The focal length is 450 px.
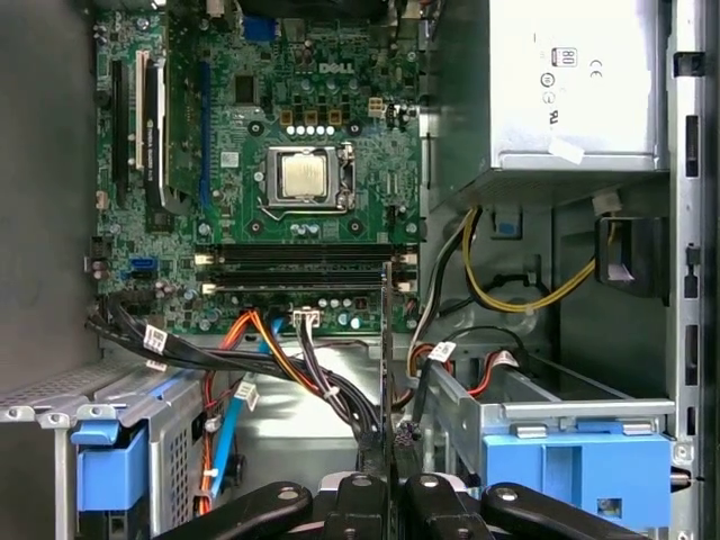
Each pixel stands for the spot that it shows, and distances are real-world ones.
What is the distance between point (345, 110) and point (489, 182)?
15.3cm

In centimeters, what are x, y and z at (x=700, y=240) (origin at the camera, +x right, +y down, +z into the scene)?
(15.1, -1.6, 19.4)

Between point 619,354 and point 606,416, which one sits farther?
point 619,354

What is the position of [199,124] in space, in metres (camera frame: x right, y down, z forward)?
(-0.113, -0.108, 0.316)

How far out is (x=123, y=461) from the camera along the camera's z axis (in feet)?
0.647

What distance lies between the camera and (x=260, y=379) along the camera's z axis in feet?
1.167

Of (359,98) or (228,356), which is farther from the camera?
(359,98)

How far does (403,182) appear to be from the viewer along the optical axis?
1.120 ft

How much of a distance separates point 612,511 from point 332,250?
228 millimetres

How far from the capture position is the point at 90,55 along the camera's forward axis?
0.329m

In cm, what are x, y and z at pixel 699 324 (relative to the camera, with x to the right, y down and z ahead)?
(15.0, 2.1, 19.4)

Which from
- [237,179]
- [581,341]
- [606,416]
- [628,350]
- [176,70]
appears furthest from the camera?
[237,179]

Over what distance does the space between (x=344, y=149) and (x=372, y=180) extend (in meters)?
0.032

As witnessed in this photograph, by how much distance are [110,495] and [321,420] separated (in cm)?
18.1

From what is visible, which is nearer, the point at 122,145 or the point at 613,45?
the point at 613,45

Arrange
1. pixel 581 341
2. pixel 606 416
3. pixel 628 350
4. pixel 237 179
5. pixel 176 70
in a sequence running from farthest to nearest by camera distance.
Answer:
pixel 237 179
pixel 581 341
pixel 176 70
pixel 628 350
pixel 606 416

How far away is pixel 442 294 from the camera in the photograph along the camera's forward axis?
35.2cm

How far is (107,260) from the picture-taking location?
0.332m

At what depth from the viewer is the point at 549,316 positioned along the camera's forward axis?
0.354 metres

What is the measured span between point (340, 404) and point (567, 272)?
0.194 m

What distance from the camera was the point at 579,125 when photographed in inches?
7.92

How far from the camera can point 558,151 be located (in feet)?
0.659

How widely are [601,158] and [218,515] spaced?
0.674 feet
